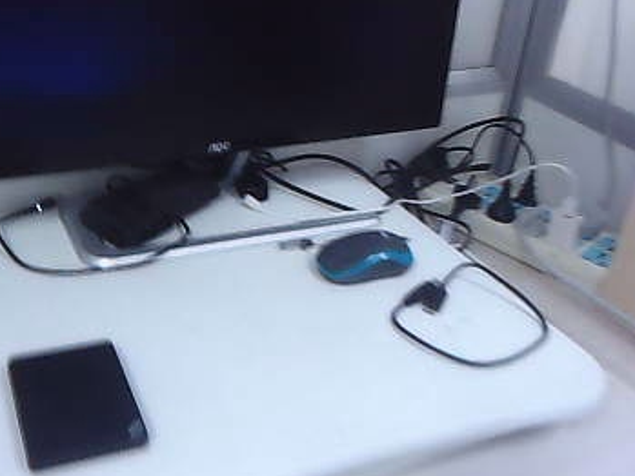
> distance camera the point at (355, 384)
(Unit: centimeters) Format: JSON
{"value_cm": 66.7}
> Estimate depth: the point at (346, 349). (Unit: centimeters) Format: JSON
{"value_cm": 70.8}
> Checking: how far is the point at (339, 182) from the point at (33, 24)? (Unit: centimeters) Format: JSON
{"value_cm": 41.7}
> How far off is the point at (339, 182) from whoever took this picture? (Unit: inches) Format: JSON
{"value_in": 39.1}
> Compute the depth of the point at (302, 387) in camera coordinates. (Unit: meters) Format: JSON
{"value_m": 0.658}
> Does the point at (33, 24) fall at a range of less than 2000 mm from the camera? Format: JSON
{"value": true}
